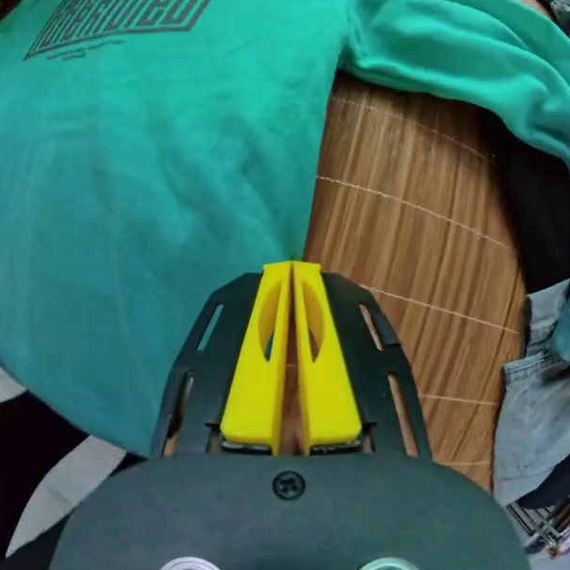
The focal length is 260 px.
- lens-to-pixel [114, 260] distance: 6.7 in
- which nearer pixel [215, 190] vs pixel [312, 388]: pixel [312, 388]
- pixel [222, 354] depth from viewpoint: 3.1 in
- pixel [127, 302] range from camera: 6.8 in
- pixel [231, 381] z-depth: 2.8 in
- line length pixel [312, 388] to pixel [218, 222]: 4.8 in
- measured depth of pixel [218, 222]: 6.3 in
